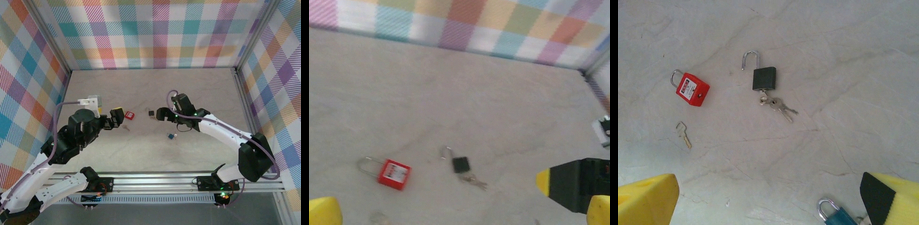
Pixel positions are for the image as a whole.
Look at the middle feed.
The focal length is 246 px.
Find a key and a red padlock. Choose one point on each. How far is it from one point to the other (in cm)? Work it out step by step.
Key: at (384, 223), depth ~ 37.6 cm
Red padlock: at (394, 174), depth ~ 40.8 cm
Gap in the image plane ~ 6.9 cm
Depth gap = 40.8 - 37.6 = 3.2 cm
Distance = sqrt(gap in the image plane**2 + depth gap**2) = sqrt(6.9**2 + 3.2**2) = 7.6 cm
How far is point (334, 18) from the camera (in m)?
0.581
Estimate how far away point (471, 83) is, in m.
0.649
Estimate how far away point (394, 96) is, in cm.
53.3
